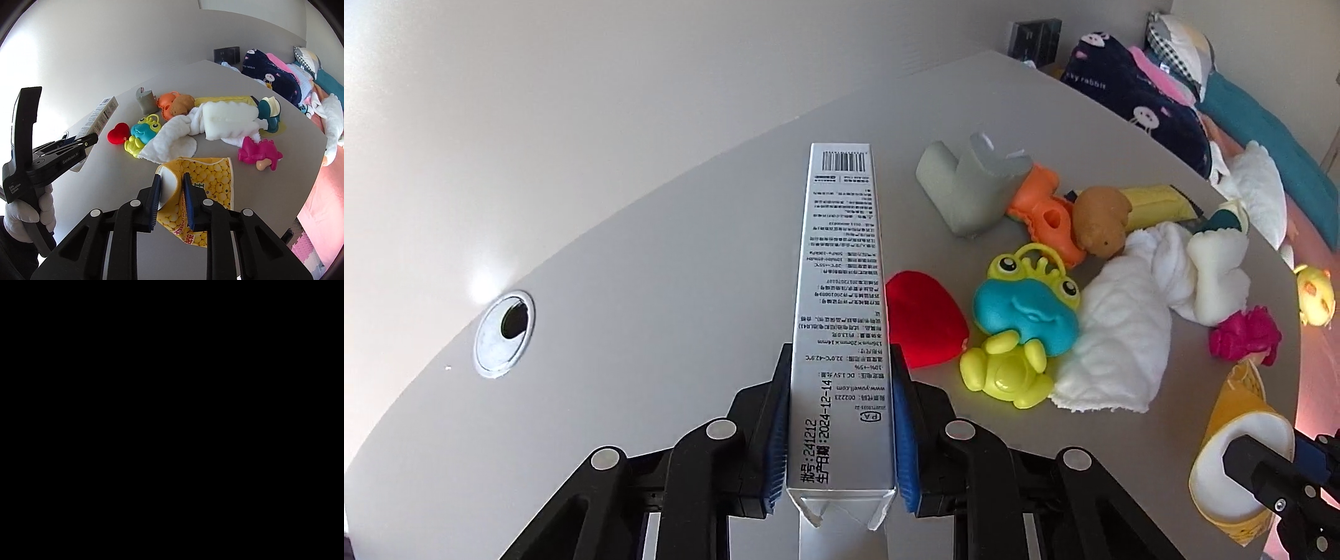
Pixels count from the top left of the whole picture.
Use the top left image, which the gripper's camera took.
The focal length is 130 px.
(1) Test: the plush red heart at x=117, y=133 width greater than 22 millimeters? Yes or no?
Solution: yes
